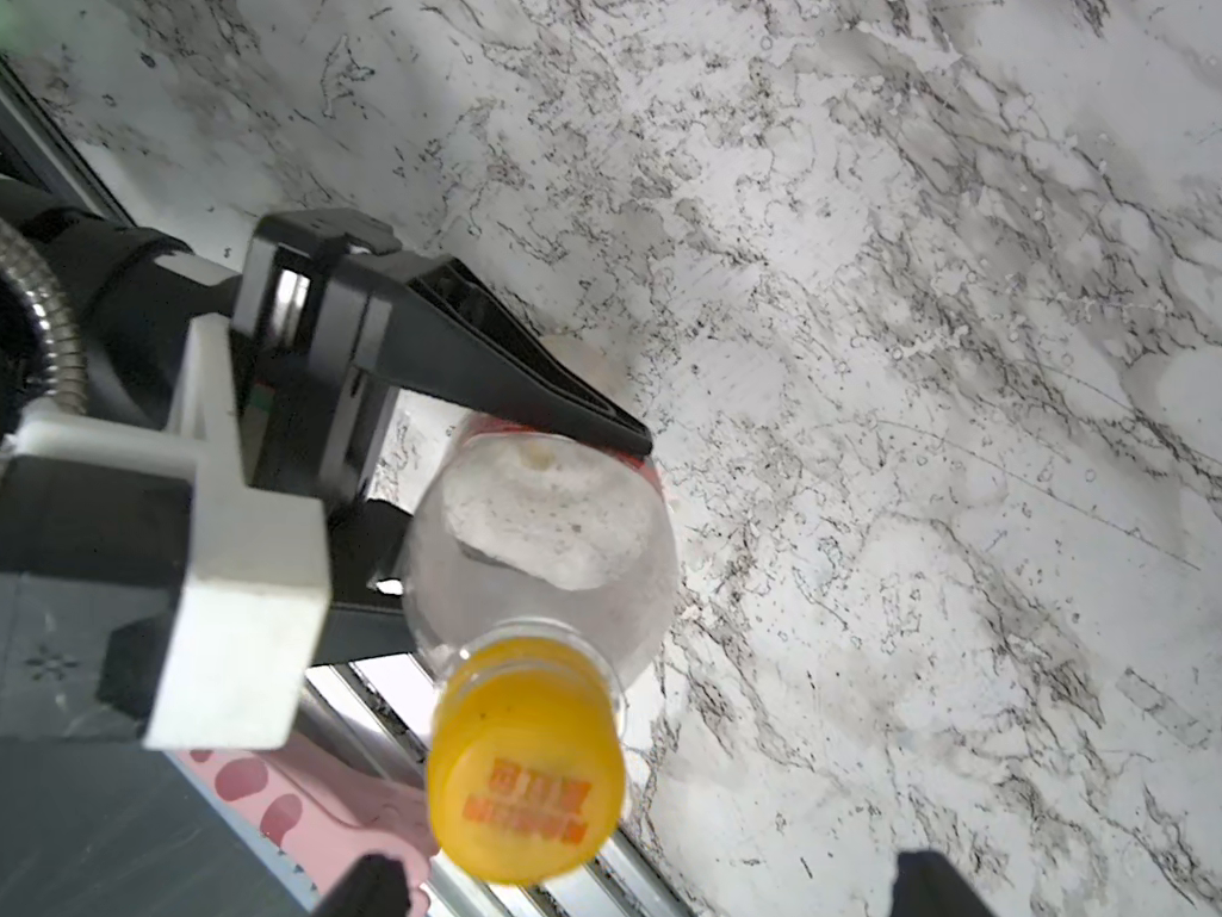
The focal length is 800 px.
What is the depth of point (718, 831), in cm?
37.9
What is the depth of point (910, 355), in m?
0.362
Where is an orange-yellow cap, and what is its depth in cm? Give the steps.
Position in the image: (527, 764)
Edge pixels: (428, 760), (622, 760)
Apparent span = 622 - 428 = 194 px
Real span ≈ 2.9 cm
Distance from the camera = focal length × real span / apparent span = 800 × 2.9 / 194 = 12.0 cm
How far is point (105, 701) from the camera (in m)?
0.123
